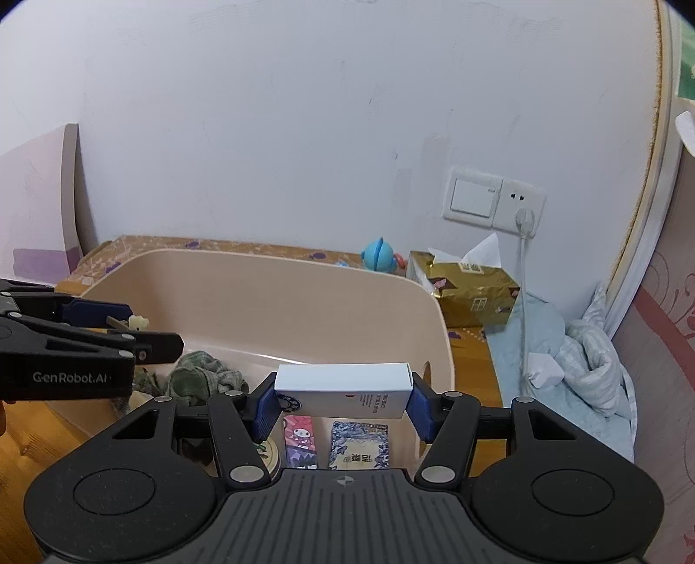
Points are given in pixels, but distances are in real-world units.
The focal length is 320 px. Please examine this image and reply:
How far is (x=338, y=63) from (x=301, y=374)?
0.465 meters

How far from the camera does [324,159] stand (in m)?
0.477

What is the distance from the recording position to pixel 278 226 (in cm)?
55.3

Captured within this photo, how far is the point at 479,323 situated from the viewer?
0.405m

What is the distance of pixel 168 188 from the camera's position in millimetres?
531

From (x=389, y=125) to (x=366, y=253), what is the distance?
0.203 metres

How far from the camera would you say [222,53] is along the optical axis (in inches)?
14.99

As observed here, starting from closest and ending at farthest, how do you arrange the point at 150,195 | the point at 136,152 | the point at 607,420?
the point at 607,420, the point at 136,152, the point at 150,195

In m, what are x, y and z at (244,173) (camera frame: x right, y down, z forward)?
(-0.174, -0.221, 0.504)

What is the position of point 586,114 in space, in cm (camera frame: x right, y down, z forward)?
(39.4, -31.0, 35.2)

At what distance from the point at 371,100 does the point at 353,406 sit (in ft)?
1.482

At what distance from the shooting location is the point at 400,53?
36.5 centimetres

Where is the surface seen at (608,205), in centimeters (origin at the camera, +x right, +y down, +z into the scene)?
(48.1, -17.8, 42.8)

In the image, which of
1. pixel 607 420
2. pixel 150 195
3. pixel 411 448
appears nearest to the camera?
pixel 411 448

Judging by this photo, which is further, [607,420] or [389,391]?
[607,420]

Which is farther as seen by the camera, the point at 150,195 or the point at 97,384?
the point at 150,195

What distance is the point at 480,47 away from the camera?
0.336 m

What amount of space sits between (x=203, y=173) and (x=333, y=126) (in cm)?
24.9

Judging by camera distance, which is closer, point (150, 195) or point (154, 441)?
point (154, 441)

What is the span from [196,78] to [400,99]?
1.125 ft

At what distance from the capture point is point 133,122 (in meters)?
0.451

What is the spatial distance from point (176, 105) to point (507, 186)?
1.912ft

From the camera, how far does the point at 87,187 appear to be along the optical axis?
1.750 feet
